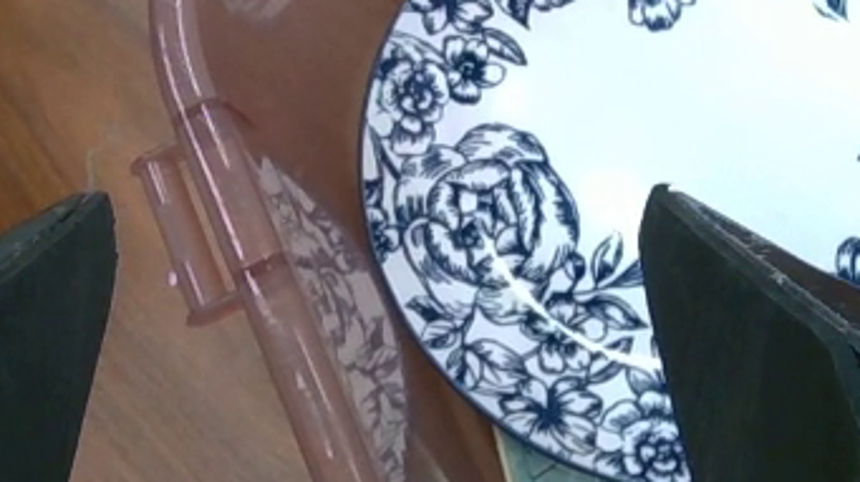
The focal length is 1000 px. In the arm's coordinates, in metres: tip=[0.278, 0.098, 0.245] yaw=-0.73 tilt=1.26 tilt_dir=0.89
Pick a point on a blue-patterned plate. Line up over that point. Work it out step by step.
Blue-patterned plate: pixel (725, 29)
Where the gripper would land: (465, 361)
Error right in the image ≈ 0.094 m
Error up in the image ≈ 0.112 m
Image right, in the arm's axes = (cos(yaw), sin(yaw)) = (cos(-0.73), sin(-0.73)) = (0.745, -0.667)
Image up, in the arm's axes = (-sin(yaw), cos(yaw)) = (0.667, 0.745)
Move = error right · image right + error up · image up = 0.094 · (0.745, -0.667) + 0.112 · (0.667, 0.745) = (0.145, 0.021) m
New position = tip + move = (0.278, 0.098) + (0.145, 0.021) = (0.423, 0.119) m
Length of the move = √(0.145² + 0.021²) = 0.147 m
Lined up before moving (within 0.02 m)? 0.147 ≥ 0.02, so no
